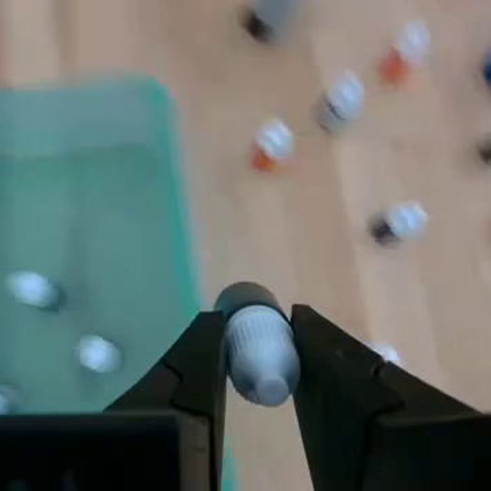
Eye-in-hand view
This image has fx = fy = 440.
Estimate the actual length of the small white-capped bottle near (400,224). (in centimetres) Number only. 4.2
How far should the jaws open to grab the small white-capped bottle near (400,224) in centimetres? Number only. 2.2
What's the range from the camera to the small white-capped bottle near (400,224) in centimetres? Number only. 29.5
